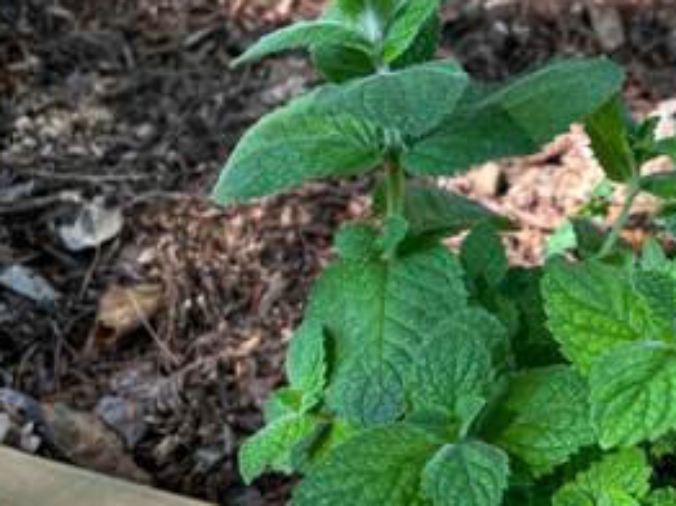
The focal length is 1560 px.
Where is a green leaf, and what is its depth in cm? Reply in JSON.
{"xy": [514, 117], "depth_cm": 54.5}
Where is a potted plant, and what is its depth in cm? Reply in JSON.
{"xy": [579, 396], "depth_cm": 52.8}
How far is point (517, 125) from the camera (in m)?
0.544
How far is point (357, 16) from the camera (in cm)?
53.1
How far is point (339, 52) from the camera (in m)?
0.531
